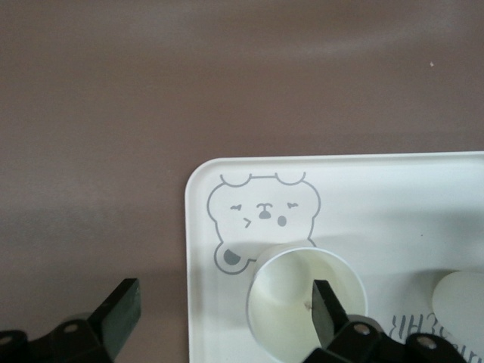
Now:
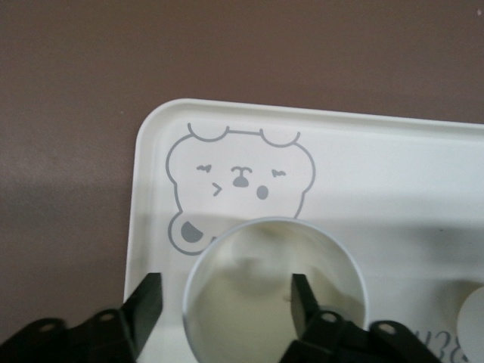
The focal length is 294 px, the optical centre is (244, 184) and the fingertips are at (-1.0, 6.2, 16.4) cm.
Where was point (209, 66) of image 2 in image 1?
[231, 130]
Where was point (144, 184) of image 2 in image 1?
[194, 225]
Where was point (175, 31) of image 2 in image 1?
[203, 107]
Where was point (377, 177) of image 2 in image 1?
[367, 199]
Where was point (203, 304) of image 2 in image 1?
[249, 312]
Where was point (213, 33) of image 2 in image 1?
[232, 105]
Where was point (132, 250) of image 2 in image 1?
[191, 276]
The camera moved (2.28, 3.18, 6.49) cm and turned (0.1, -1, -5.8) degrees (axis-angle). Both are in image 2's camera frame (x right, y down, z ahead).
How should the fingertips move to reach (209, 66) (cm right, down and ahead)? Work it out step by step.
Match in image 1: (231, 130)
Lens distortion: small
Without the rotation = (231, 130) rotated by (-0.1, 1, 5.8) degrees = (242, 130)
Shift in y = 130 − 66 = 64 px
Pixels from centre = 130 − 184 = -54 px
Depth = (focal length × move down − pixels from centre × move ahead) ÷ shift = (294 × 3.18 − (-54) × 6.49) ÷ 64 = (934.92 − (-350.46)) ÷ 64 = 1285.38 ÷ 64 = 20.1 cm
Right of the camera = (x − centre x) × depth ÷ focal length = (209 − 244) × 20.1 ÷ 294 = -2.4 cm
Down from the camera = (y − centre y) × depth ÷ focal length = (66 − 184) × 20.1 ÷ 294 = -8.1 cm
Offset = (right, down, depth) − fingertips = (-2.4, -8.1, 20.1) − (-1.0, 6.2, 16.4) = (-1.4, -14.3, 3.7) cm
Between the fingers? no
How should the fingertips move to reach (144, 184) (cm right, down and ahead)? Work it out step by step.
Match in image 1: (194, 225)
Lens distortion: small
Without the rotation = (194, 225) rotated by (-0.1, 1, 5.8) degrees = (195, 220)
Shift in x = 195 − 144 = 51 px
Pixels from centre = 195 − 244 = -49 px
Depth = (focal length × move right − pixels from centre × move ahead) ÷ shift = (294 × 2.28 − (-49) × 6.49) ÷ 51 = (670.32 − (-318.01)) ÷ 51 = 988.33 ÷ 51 = 19.4 cm
Right of the camera = (x − centre x) × depth ÷ focal length = (144 − 244) × 19.4 ÷ 294 = -6.6 cm
Down from the camera = (y − centre y) × depth ÷ focal length = (184 − 184) × 19.4 ÷ 294 = 0.0 cm
Offset = (right, down, depth) − fingertips = (-6.6, 0.0, 19.4) − (-1.0, 6.2, 16.4) = (-5.6, -6.2, 3.0) cm
Between the fingers? no
